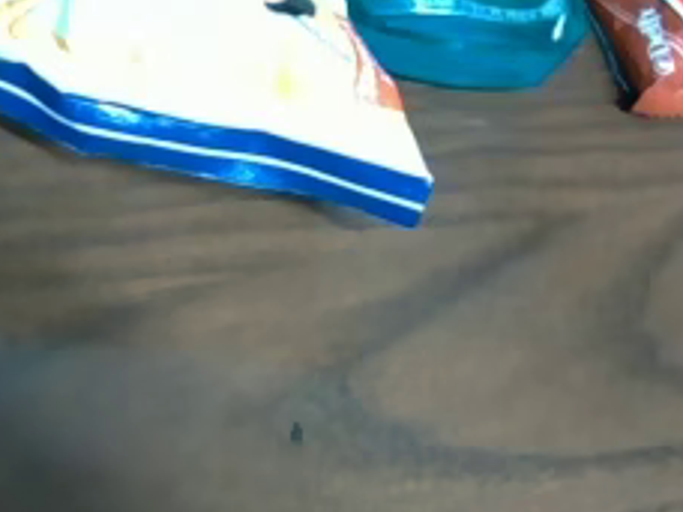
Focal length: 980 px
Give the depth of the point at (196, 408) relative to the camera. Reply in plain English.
Depth: 22.9 cm.
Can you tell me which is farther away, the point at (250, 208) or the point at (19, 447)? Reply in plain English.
The point at (250, 208) is further.
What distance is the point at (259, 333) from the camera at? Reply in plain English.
Depth: 24.4 cm.
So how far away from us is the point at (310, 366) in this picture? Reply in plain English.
24.5 cm from the camera.
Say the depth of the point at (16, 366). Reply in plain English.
The point at (16, 366) sits about 21.8 cm away.
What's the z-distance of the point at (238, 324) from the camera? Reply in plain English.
Maybe 24.3 cm.
